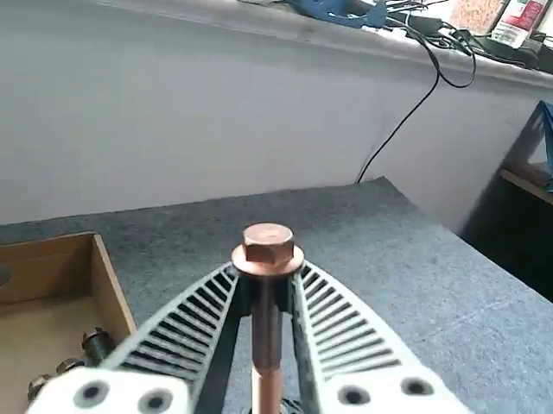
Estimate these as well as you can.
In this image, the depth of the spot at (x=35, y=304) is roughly 13.3 inches.
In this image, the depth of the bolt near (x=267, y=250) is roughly 4.2 inches.
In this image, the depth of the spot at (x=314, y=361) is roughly 3.1 inches.
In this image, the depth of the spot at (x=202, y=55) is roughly 17.4 inches.
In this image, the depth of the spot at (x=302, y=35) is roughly 18.8 inches.
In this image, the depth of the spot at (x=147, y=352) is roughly 3.2 inches.
